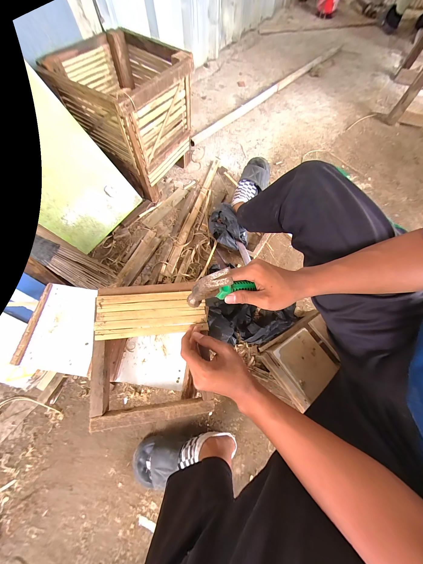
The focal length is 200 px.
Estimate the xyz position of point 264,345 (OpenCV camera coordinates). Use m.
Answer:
(0.176, 0.213, 0.659)

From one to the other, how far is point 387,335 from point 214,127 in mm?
1190

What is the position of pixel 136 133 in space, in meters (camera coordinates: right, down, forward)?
(-0.242, -0.478, 0.638)

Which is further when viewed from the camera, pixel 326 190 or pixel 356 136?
pixel 356 136

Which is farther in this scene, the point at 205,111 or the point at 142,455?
the point at 205,111

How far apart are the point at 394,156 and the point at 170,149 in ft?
4.138

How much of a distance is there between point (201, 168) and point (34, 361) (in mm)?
979

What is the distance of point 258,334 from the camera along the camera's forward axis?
636 millimetres

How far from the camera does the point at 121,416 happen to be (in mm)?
330

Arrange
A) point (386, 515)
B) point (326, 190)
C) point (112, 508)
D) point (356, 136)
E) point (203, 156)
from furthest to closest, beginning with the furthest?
point (356, 136)
point (203, 156)
point (112, 508)
point (326, 190)
point (386, 515)

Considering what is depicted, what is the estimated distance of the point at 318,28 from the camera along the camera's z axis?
1.661 meters

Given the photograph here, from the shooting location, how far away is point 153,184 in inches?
32.50

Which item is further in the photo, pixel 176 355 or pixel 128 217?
pixel 128 217

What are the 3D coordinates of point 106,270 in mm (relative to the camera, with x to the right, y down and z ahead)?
(-365, -42, 690)

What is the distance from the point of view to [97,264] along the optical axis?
2.208 feet

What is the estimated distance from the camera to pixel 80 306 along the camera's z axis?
43.6cm

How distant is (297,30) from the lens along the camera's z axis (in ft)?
5.127

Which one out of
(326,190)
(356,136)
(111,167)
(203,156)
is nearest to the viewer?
(326,190)

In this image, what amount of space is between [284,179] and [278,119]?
1.029 meters

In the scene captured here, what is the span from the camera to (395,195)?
3.258 feet

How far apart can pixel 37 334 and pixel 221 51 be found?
69.08 inches

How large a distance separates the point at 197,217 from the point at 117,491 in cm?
96.1

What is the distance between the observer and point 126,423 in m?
0.327
